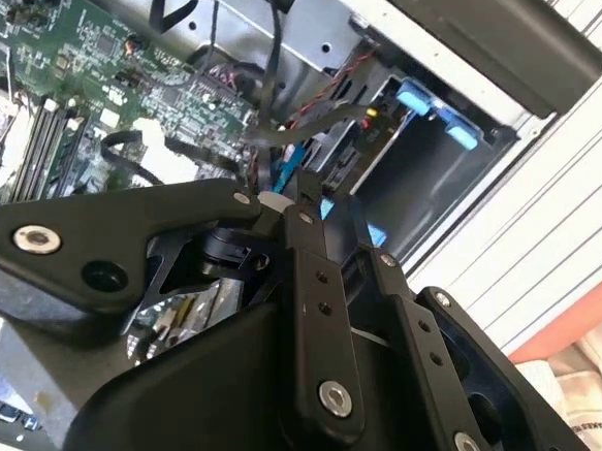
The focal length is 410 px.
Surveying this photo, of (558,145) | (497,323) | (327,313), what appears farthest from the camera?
(497,323)

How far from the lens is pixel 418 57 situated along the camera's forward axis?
173 millimetres

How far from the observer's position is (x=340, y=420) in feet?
0.202

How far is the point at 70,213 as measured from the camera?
7.5 centimetres

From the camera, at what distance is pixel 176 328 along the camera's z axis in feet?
1.354

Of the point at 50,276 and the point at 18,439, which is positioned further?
the point at 18,439

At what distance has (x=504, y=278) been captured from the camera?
0.438 metres

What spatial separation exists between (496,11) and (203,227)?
150 mm

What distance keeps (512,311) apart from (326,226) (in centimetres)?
39.9

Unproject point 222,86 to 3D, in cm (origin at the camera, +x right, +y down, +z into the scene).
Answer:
(-6.2, -11.0, 32.0)

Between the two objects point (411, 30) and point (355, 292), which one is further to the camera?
point (411, 30)

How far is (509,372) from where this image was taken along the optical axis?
95 millimetres

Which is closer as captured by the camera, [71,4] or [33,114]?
[71,4]

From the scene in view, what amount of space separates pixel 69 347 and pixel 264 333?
0.109 ft

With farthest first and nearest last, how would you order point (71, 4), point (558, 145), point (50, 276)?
1. point (558, 145)
2. point (71, 4)
3. point (50, 276)

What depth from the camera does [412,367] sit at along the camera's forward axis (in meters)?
0.080

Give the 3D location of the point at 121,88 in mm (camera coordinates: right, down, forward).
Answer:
(-145, -111, 328)

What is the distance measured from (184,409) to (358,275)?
2.76 inches

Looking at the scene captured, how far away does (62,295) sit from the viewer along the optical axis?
62 mm

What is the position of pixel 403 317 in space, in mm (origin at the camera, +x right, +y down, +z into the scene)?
(23, 21, 92)

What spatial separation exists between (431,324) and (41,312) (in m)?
0.077

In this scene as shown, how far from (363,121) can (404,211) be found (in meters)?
0.085

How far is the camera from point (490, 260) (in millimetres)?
427
